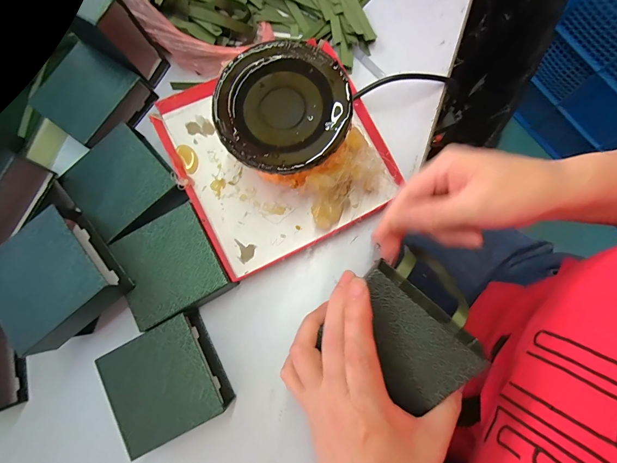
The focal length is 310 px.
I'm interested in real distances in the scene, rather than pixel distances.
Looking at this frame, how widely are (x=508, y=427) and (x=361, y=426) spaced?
4.08 inches

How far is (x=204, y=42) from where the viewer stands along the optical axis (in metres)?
0.336

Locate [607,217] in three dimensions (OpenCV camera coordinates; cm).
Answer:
(24.3, -1.2, 25.3)

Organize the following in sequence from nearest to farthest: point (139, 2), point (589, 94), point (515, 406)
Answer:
1. point (515, 406)
2. point (139, 2)
3. point (589, 94)

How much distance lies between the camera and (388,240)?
0.249 m

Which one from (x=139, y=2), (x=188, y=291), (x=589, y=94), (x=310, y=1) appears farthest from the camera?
(x=589, y=94)

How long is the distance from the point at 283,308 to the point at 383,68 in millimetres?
281

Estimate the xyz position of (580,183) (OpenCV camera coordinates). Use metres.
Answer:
(0.193, -0.034, 0.220)

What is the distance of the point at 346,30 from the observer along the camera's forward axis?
33.9 cm

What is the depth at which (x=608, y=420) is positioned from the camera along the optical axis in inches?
6.55

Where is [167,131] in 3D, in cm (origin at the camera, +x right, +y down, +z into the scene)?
(-15.0, -10.6, 33.1)

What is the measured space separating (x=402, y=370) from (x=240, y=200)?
21.7 centimetres

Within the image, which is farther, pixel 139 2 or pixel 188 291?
pixel 139 2

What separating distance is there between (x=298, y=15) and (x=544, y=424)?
1.436 ft

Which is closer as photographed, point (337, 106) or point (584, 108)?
point (337, 106)

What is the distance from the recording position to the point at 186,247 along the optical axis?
0.963 ft

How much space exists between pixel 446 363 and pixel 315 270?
14.8 cm

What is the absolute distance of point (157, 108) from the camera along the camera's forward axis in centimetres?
33.0

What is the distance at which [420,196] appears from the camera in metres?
0.241

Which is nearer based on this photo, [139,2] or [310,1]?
[139,2]

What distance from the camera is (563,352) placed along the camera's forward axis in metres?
0.200

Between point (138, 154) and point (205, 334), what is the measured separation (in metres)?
0.193

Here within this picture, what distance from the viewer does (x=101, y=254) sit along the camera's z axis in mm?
297
